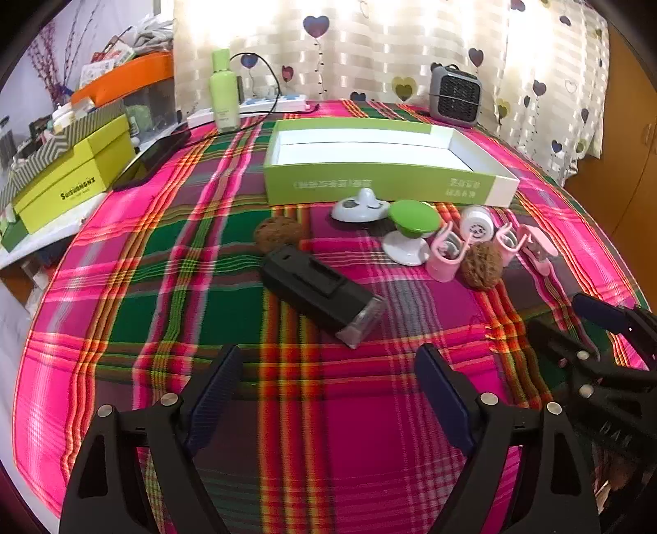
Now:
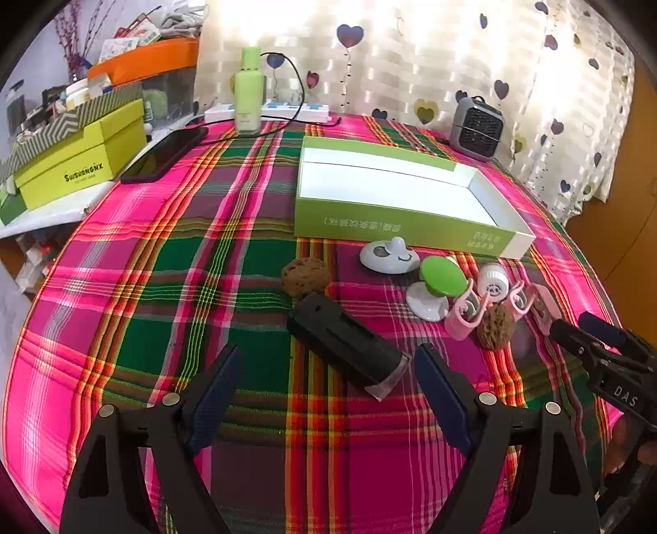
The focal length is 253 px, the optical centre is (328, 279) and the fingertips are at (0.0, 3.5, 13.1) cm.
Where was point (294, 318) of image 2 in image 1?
[265, 270]
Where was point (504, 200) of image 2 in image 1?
[483, 152]
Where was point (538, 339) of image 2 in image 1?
[537, 279]
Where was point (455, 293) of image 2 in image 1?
[428, 229]
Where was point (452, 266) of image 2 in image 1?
[424, 207]
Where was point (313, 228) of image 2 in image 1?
[285, 194]
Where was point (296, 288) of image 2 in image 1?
[268, 244]
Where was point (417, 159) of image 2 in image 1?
[393, 126]
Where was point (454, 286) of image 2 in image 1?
[426, 223]
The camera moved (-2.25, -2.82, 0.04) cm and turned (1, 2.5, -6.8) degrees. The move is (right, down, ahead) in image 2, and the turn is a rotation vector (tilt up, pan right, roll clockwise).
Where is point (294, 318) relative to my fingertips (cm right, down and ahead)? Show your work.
Match in image 1: (265, 270)
Lens distortion: small
Corrected for the turn = (265, 270) rotated by (-1, -2.5, 6.8) degrees = (254, 266)
Parallax in y = 266 − 318 = -52 px
Pixels from centre = 266 − 279 = -13 px
Depth = (focal length × move down − pixels from centre × move ahead) / parallax = (253 × (-2.82) − (-13) × 0.04) / (-52) = (-713.46 − (-0.52)) / (-52) = -712.94 / (-52) = 13.7 cm
Right of the camera = (x − centre x) × depth / focal length = (294 − 328) × 13.7 / 253 = -1.8 cm
Down from the camera = (y − centre y) × depth / focal length = (318 − 279) × 13.7 / 253 = 2.1 cm
Offset = (right, down, depth) − fingertips = (-1.8, 2.1, 13.7) − (0.0, 3.5, 13.1) = (-1.8, -1.4, 0.6) cm
Between the fingers? maybe
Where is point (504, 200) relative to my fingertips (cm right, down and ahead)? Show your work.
Match in image 1: (483, 152)
Lens distortion: large, but it mostly cancels out here
Corrected for the turn = (483, 152) rotated by (-1, -2.5, 6.8) degrees = (480, 179)
Parallax in x = 480 − 504 = -24 px
Pixels from centre = 480 − 328 = 152 px
Depth = (focal length × move right − pixels from centre × move ahead) / parallax = (253 × (-2.25) − 152 × 0.04) / (-24) = (-569.25 − 6.08) / (-24) = -575.33 / (-24) = 24.0 cm
Right of the camera ≈ 21.2 cm
Down from the camera ≈ -9.4 cm
Offset = (right, down, depth) − fingertips = (21.2, -9.4, 24.0) − (0.0, 3.5, 13.1) = (21.2, -12.9, 10.9) cm
Between the fingers? no
